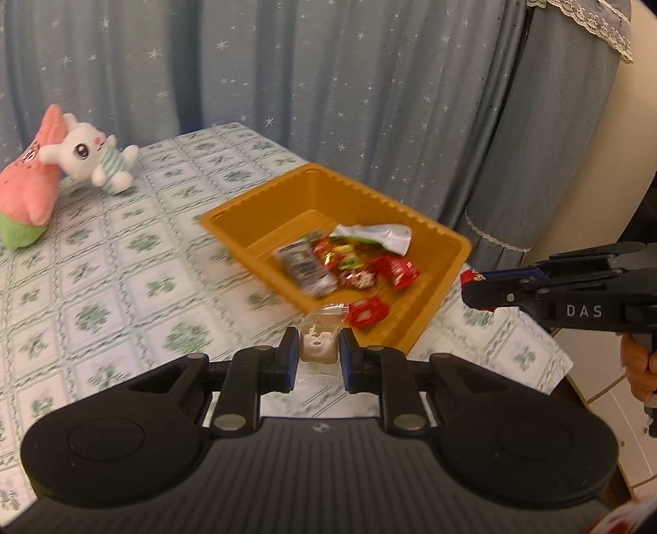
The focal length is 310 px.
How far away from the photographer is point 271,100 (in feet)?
2.668

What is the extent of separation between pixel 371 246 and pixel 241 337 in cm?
20.0

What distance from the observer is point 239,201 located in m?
0.373

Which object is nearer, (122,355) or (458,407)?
(458,407)

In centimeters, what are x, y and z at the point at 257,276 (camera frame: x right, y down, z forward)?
(-7.4, 1.9, 35.7)

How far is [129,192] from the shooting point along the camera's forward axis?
473 mm

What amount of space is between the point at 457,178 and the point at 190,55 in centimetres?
113.0

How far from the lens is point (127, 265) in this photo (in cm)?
35.2

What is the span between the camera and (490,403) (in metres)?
0.061

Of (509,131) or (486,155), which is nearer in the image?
(509,131)

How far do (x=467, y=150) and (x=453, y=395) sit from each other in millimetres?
1302

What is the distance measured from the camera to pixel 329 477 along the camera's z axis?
45 mm

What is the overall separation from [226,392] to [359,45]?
0.922 meters

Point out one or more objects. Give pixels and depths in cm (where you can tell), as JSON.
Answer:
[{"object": "clear wrapper", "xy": [315, 347]}, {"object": "pink-green plush", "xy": [29, 193]}, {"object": "white bunny plush", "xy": [97, 158], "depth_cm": 40.1}, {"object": "red candy", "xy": [470, 278], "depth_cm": 18.6}, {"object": "table", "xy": [103, 267], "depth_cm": 34.4}, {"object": "orange tray", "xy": [263, 201], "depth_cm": 40.2}]

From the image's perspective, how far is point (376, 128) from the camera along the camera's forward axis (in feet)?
3.211

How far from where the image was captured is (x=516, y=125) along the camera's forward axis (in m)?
0.880

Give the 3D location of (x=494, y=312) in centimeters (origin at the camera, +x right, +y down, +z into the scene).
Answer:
(23.4, 7.1, 36.0)

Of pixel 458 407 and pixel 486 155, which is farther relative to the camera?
pixel 486 155
